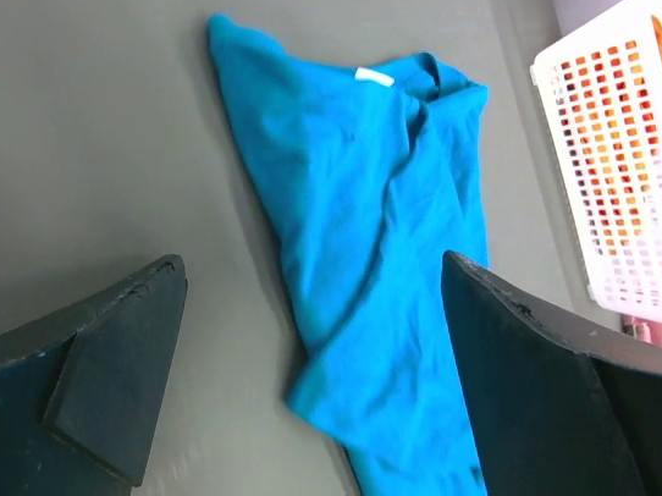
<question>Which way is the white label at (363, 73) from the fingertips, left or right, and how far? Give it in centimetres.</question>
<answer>right: 2</answer>
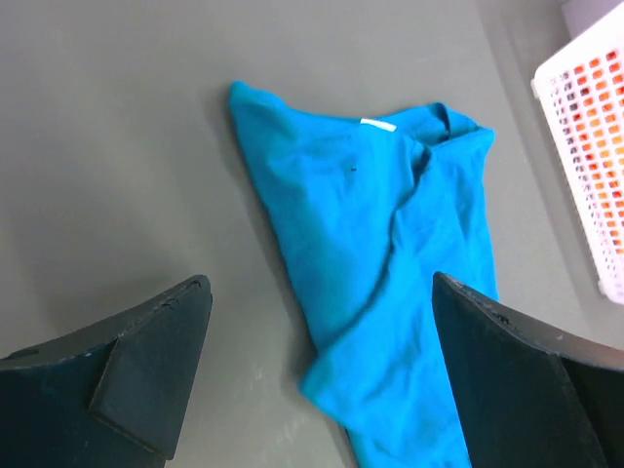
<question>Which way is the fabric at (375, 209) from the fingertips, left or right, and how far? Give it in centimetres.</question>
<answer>right: 3</answer>
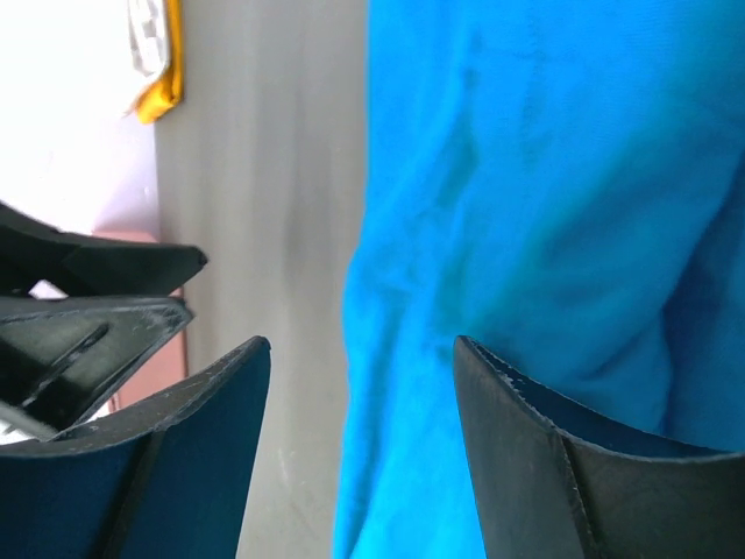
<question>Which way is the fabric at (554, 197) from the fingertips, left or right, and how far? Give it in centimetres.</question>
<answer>right: 5</answer>
